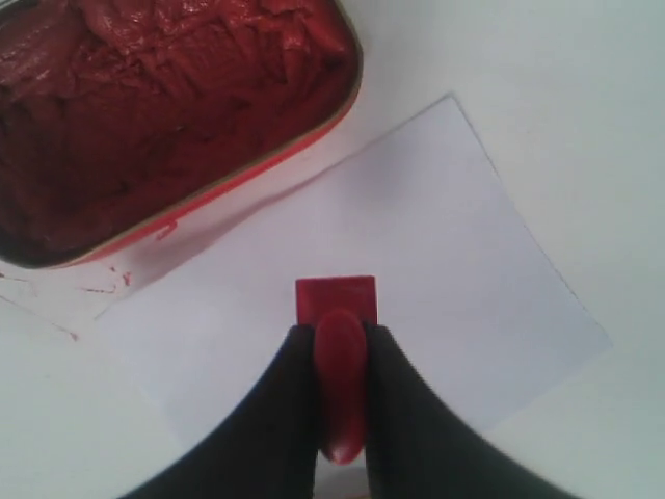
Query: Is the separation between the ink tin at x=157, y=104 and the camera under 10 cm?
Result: No
